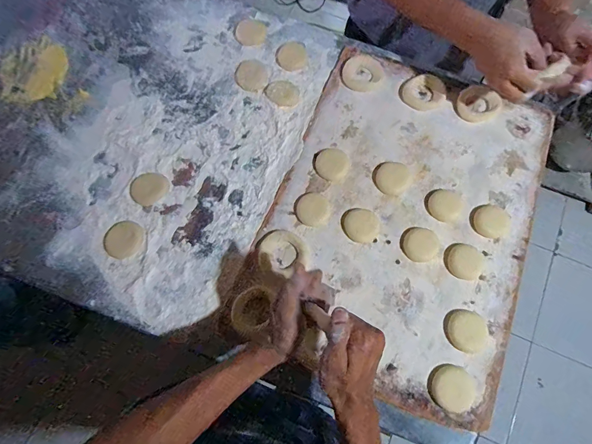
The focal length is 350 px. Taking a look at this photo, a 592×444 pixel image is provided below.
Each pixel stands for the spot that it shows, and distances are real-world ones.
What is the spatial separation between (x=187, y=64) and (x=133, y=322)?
1.551ft

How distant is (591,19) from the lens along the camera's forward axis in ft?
4.05

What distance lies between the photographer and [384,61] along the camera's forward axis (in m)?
0.66

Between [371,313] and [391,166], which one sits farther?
[391,166]

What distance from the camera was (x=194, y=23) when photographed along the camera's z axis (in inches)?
28.06

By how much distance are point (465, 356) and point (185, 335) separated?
0.41m

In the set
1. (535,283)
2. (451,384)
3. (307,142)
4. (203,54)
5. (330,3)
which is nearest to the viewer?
(451,384)

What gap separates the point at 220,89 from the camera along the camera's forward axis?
67.2cm

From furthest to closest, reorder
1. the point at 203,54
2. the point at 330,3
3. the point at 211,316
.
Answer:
the point at 330,3 → the point at 203,54 → the point at 211,316

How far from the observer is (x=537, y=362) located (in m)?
1.24

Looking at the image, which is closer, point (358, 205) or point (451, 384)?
point (451, 384)

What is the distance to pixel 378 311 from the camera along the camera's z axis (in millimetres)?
520

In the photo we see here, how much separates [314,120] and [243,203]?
198 mm

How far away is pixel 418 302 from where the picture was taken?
0.52 meters

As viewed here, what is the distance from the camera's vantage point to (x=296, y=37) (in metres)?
0.70

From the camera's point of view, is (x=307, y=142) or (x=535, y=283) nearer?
(x=307, y=142)

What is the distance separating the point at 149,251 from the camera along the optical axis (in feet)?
1.92

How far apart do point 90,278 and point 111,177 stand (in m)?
0.17

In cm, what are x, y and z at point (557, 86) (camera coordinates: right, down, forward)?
(41.1, -21.4, 51.6)

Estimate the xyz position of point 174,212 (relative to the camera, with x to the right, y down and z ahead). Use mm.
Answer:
(-199, -16, 609)

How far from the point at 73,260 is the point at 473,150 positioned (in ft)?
2.25

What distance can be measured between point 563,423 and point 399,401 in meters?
1.17

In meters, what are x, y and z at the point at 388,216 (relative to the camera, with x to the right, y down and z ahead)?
(0.154, -0.010, 0.566)
